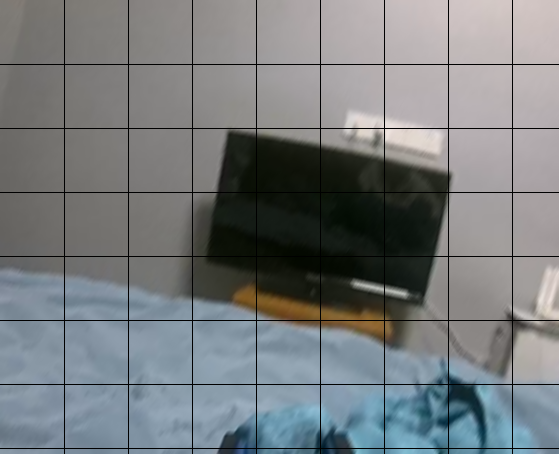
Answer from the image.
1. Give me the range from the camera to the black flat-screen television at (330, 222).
1.77 metres
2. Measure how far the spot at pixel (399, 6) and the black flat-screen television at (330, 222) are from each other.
0.86 metres
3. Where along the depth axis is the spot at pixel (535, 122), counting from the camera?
1.80 metres
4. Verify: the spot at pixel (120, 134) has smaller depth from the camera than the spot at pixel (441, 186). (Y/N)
N
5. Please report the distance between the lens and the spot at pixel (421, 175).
1.72 metres
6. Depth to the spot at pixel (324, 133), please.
1.93 metres
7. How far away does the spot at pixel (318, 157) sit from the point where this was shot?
1.75 metres
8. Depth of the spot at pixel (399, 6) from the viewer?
1.88 metres
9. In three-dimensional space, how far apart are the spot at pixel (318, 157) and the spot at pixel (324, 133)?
0.21 metres
